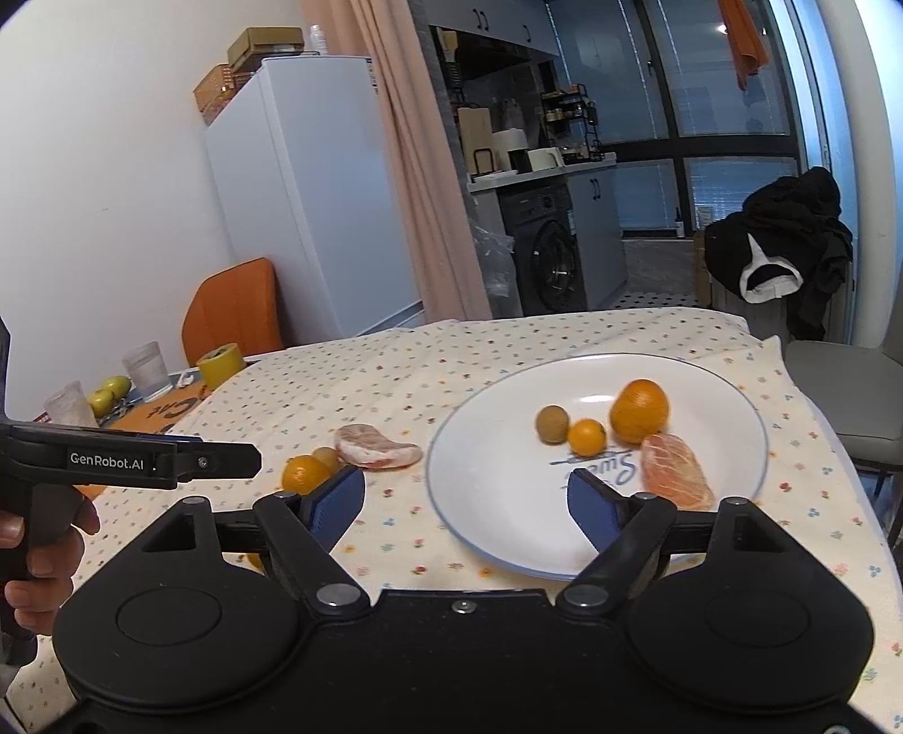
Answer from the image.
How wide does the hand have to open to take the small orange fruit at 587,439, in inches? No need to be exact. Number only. 1
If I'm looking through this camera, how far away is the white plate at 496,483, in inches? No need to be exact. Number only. 10
